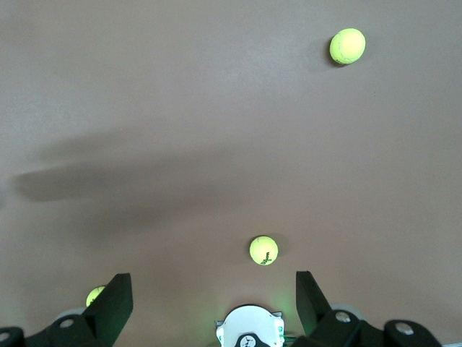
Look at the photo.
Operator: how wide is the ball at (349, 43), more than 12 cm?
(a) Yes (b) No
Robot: b
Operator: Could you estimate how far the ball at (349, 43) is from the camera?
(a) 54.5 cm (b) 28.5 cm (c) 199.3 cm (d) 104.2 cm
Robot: a
